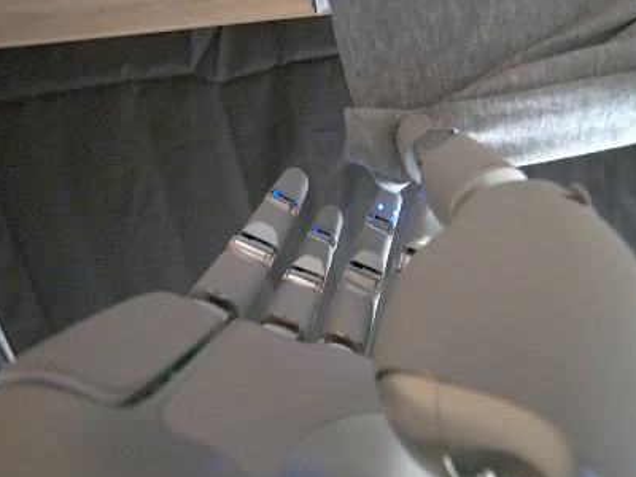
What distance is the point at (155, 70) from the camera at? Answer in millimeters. 513 millimeters
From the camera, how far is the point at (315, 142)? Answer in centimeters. 54.1 centimeters
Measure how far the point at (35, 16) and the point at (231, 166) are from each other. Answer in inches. 9.1 inches
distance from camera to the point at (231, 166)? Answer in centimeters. 54.1 centimeters
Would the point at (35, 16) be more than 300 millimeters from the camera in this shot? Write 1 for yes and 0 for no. 1
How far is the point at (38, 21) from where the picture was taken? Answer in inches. 16.9 inches
